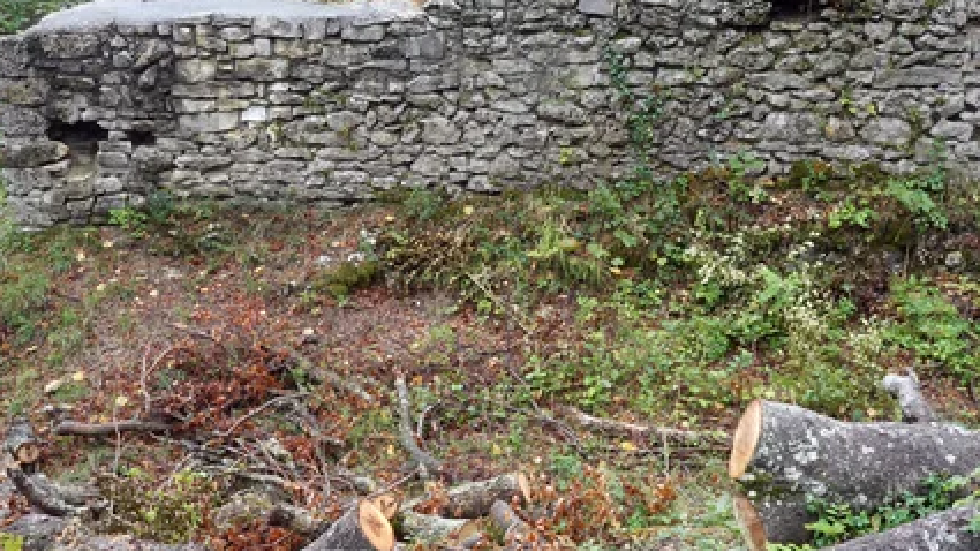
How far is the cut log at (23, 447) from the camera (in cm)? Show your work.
Edge pixels: (22, 417), (23, 469)
True size ~ 32.3 cm
Size in pixels = sqrt((23 - 22)**2 + (469 - 417)**2) = 52 px
Focal length ~ 940 px
Distance from the camera = focal length * true size / size in pixels = 940 * 32.3 / 52 = 583.9 cm
